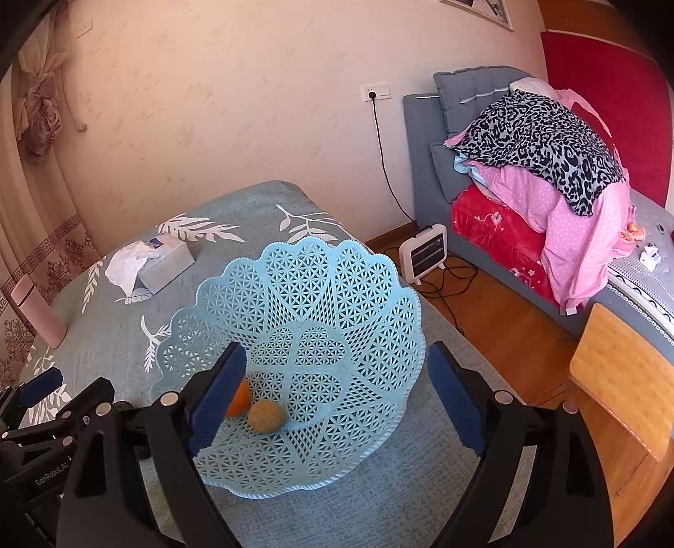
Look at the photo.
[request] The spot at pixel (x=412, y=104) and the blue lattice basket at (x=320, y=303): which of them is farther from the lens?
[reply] The spot at pixel (x=412, y=104).
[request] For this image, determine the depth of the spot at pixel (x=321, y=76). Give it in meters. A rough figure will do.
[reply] 0.93 m.
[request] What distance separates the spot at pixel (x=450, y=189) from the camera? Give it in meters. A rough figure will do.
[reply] 1.22 m.
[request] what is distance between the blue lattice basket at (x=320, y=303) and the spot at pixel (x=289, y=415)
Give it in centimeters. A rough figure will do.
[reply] 10 cm.
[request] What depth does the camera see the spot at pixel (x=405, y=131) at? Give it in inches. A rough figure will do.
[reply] 49 in.
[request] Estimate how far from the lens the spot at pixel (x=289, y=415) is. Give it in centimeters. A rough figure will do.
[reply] 17 cm.
